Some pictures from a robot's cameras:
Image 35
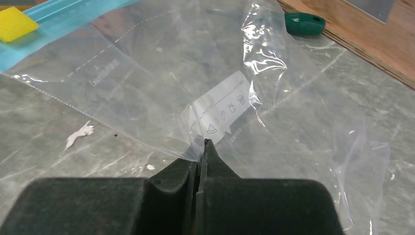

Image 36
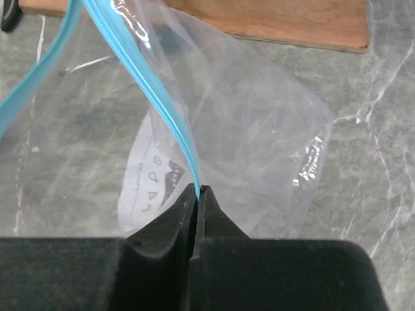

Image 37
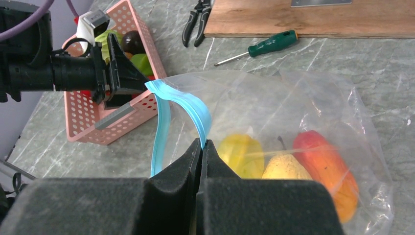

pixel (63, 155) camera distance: 50.4 cm
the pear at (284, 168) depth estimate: 23.6 cm
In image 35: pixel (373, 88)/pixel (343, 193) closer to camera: pixel (343, 193)
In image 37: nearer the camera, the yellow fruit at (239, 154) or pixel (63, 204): pixel (63, 204)
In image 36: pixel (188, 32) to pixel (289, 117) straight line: 16.5 cm
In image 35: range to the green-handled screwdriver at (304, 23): 27.8 cm
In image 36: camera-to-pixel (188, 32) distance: 35.2 cm
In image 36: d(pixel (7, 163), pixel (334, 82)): 40.5 cm
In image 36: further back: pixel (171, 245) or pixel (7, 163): pixel (7, 163)
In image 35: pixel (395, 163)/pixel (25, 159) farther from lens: pixel (395, 163)
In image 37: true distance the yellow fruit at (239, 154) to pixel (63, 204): 23.1 cm
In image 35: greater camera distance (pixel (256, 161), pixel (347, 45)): pixel (347, 45)
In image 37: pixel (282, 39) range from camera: 37.2 cm
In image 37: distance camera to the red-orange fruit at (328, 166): 24.5 cm
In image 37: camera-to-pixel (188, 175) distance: 8.0 cm
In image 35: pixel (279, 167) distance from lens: 24.3 cm
